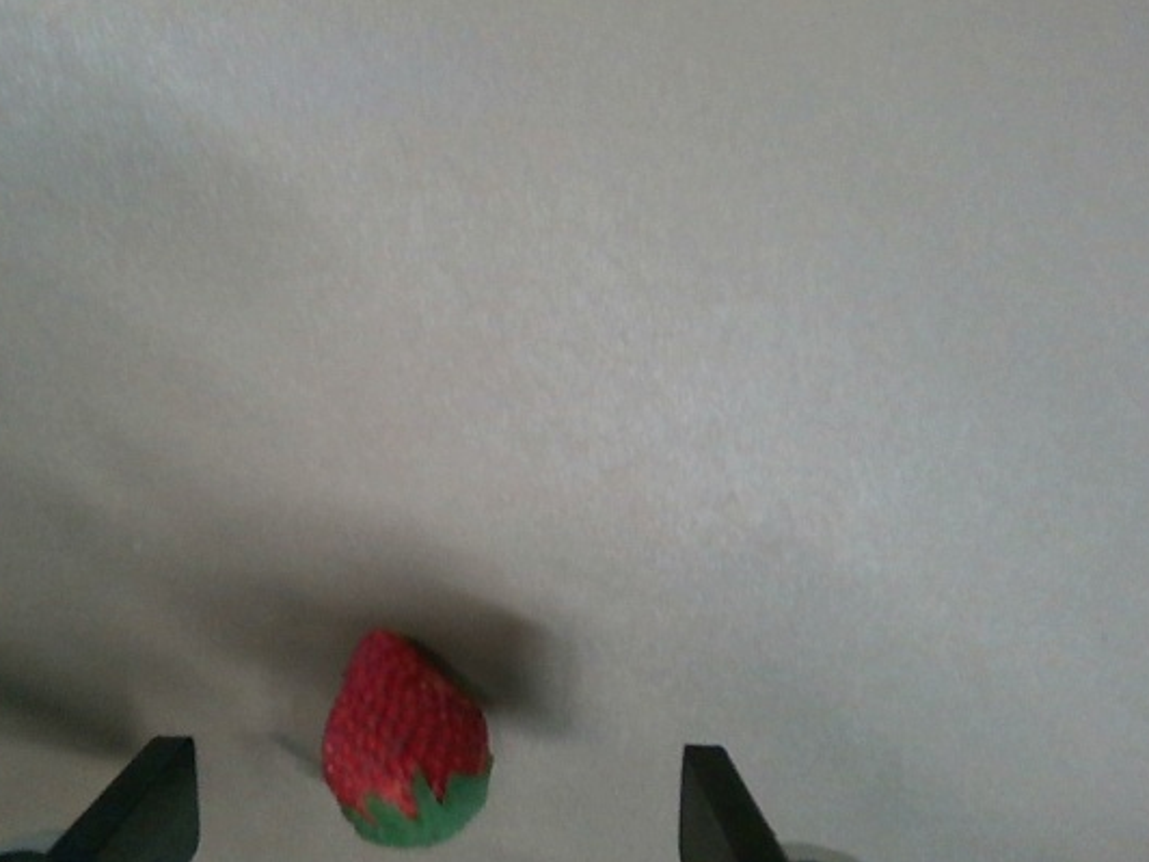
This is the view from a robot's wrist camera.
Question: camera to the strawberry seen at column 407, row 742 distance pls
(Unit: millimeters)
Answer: about 145 mm

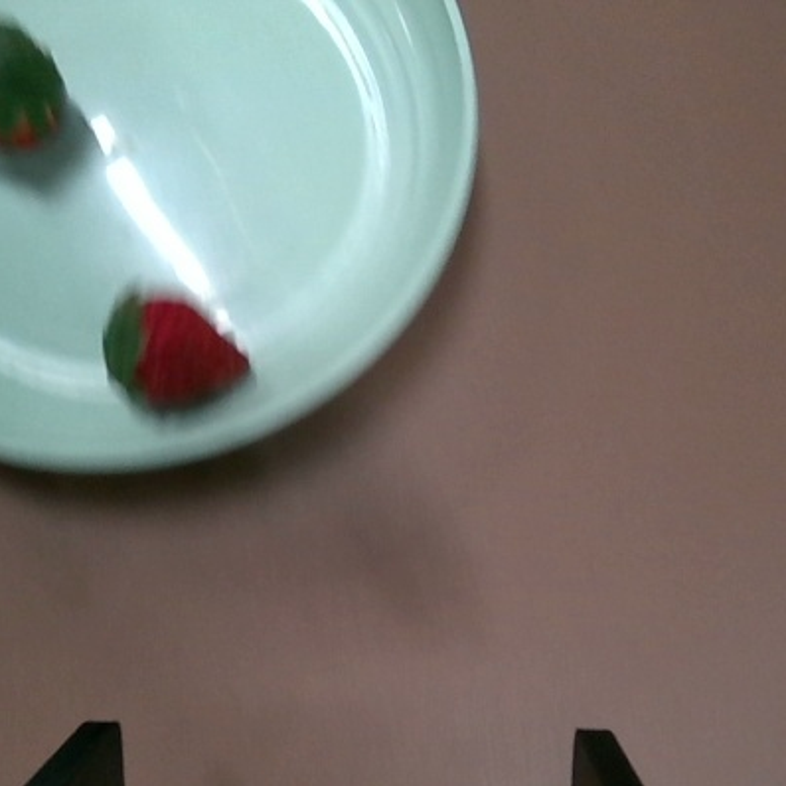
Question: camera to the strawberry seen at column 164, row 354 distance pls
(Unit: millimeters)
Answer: about 190 mm

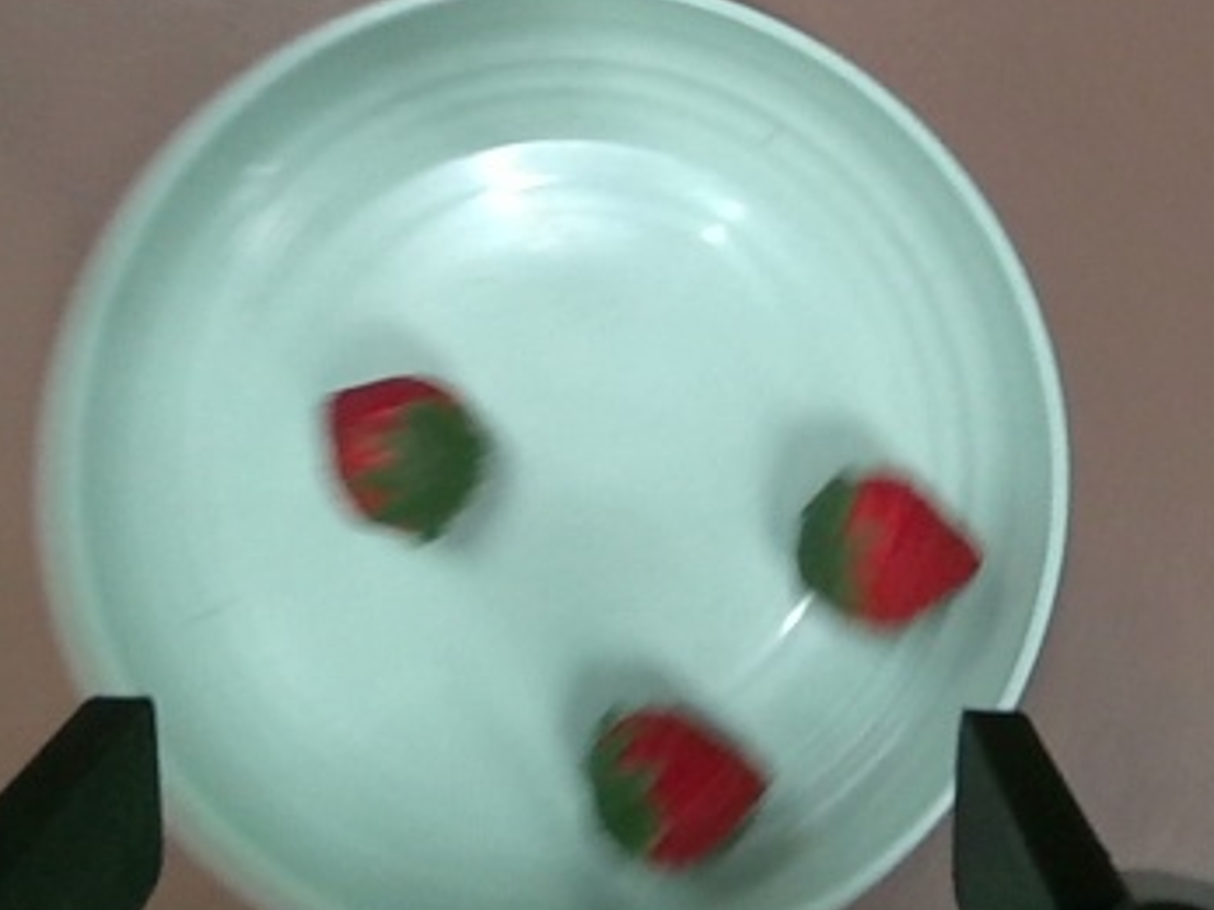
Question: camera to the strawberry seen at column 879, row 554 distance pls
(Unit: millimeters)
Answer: about 259 mm

